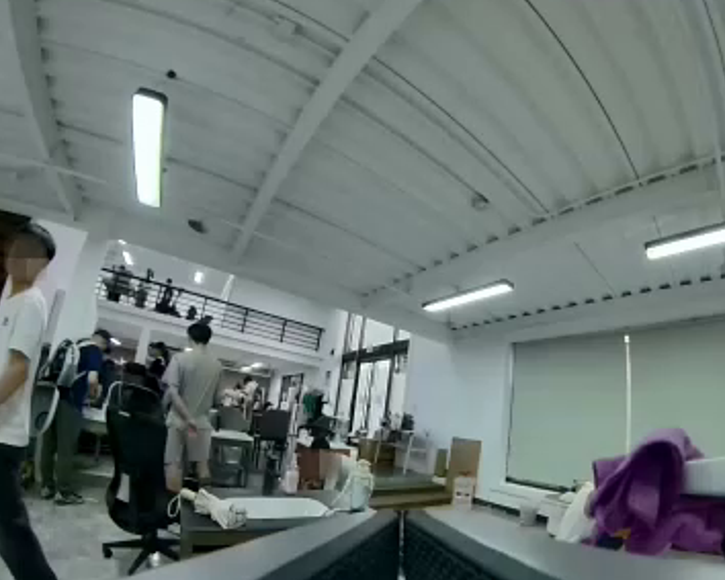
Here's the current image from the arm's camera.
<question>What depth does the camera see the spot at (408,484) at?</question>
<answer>376.2 centimeters</answer>
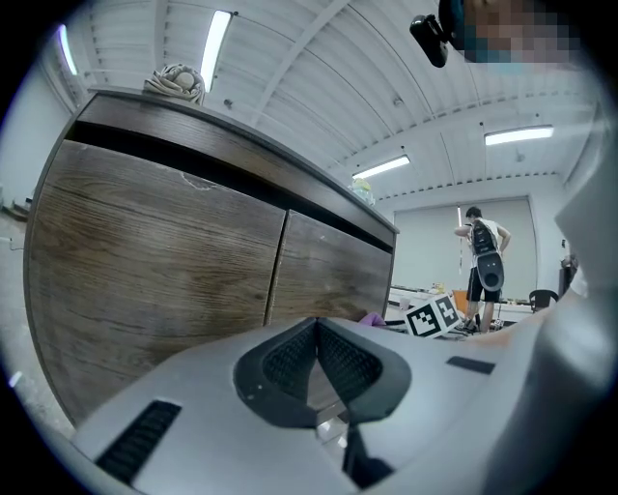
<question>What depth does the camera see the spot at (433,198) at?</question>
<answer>281.5 centimeters</answer>
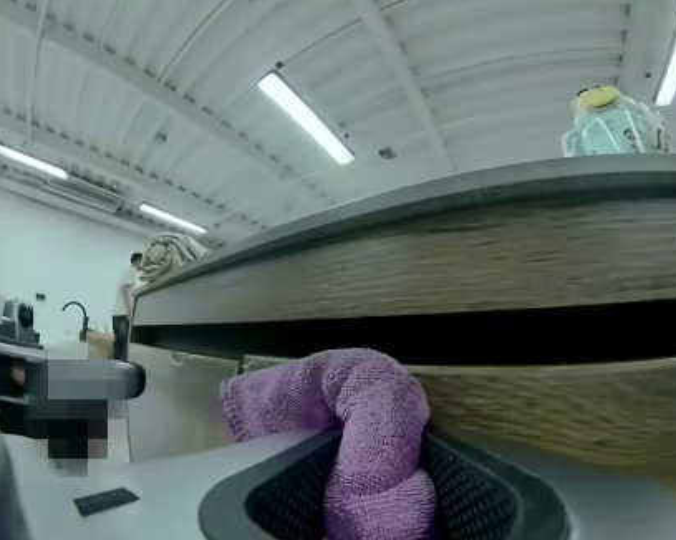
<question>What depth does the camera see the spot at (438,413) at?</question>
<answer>9.3 centimeters</answer>
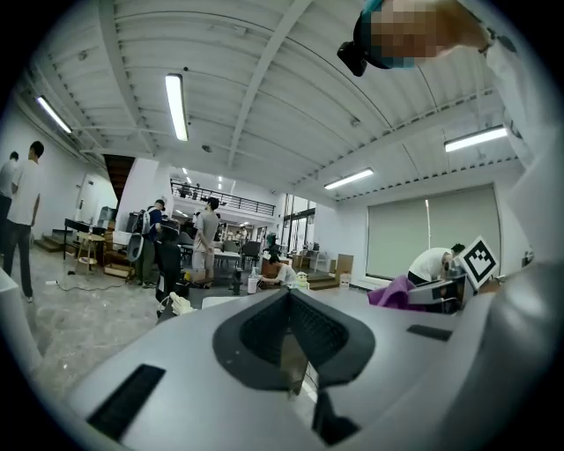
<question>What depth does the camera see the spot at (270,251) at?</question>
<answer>306.8 centimeters</answer>
